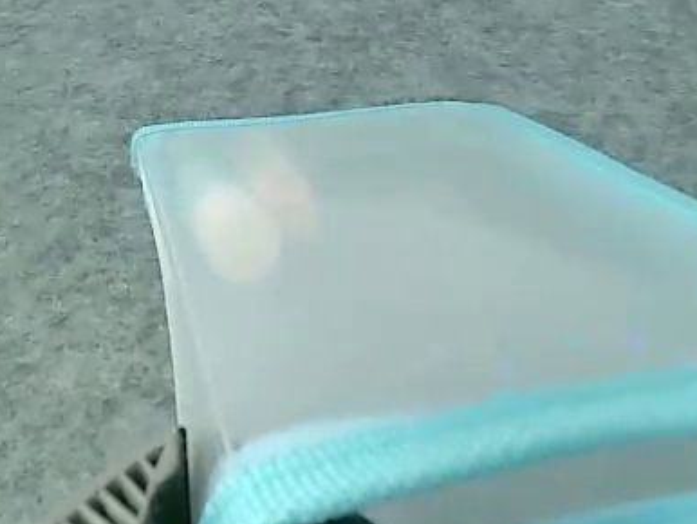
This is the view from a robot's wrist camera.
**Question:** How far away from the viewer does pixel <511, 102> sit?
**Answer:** 274 millimeters

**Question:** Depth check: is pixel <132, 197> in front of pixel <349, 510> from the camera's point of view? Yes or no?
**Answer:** no

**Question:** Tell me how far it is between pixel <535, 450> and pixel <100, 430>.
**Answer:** 139 millimeters

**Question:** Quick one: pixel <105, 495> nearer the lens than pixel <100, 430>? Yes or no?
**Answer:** yes

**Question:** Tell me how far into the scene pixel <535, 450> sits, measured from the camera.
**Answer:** 103 millimeters

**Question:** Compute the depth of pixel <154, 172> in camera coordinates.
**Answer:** 249 millimeters

